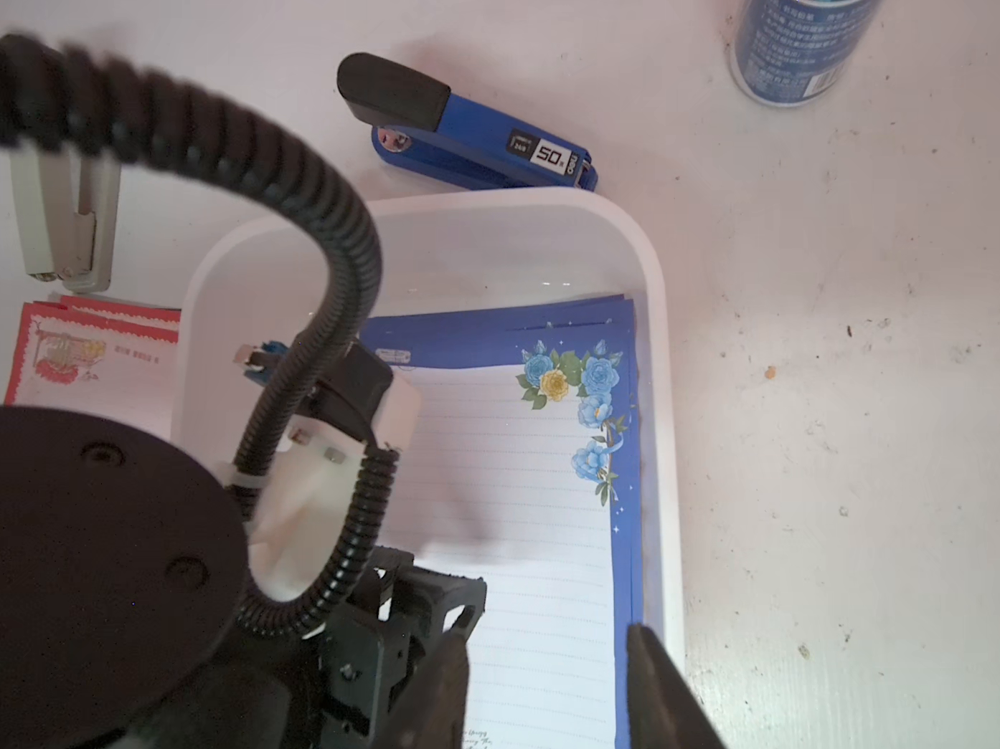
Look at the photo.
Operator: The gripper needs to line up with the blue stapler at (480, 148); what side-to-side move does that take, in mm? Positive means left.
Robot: 42
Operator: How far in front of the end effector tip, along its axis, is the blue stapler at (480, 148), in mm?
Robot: 236
